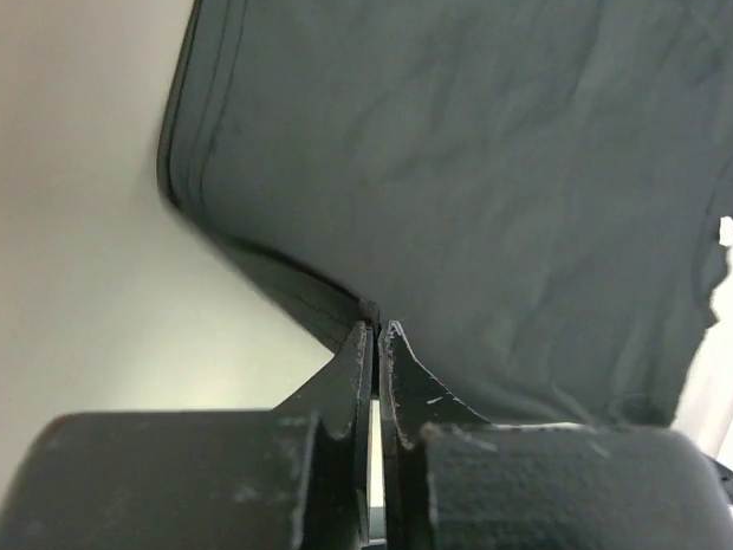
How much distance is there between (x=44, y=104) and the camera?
0.169m

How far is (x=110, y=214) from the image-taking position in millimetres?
189

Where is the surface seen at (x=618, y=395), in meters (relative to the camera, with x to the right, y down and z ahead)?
(0.236, 0.113, 0.425)

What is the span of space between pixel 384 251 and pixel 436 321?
0.210 ft

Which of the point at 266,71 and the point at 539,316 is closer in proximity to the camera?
the point at 266,71

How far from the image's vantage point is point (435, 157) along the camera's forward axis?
0.864ft

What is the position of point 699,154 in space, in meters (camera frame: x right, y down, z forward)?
(0.313, -0.113, 0.424)

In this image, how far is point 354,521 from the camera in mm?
69

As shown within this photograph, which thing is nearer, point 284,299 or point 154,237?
point 154,237

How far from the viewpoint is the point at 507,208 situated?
305mm

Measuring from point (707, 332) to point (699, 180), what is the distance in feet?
0.646

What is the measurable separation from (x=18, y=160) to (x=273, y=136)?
9.8 cm

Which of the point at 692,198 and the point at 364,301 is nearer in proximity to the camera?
the point at 364,301

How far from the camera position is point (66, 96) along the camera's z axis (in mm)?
172

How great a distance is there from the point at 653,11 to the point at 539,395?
0.313 meters

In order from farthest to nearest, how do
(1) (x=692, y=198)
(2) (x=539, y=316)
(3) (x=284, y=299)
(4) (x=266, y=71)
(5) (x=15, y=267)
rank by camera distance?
(1) (x=692, y=198) > (2) (x=539, y=316) > (3) (x=284, y=299) > (4) (x=266, y=71) > (5) (x=15, y=267)

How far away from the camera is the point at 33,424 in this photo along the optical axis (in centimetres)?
19.2

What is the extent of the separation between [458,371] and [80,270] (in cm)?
22.8

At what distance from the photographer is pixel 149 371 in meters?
0.211

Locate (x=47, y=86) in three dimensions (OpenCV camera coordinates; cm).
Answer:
(-11.7, -6.9, 16.9)

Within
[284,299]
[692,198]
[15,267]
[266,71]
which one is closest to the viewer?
[15,267]

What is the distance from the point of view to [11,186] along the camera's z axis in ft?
0.557

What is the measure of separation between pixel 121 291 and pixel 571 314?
31.9 centimetres
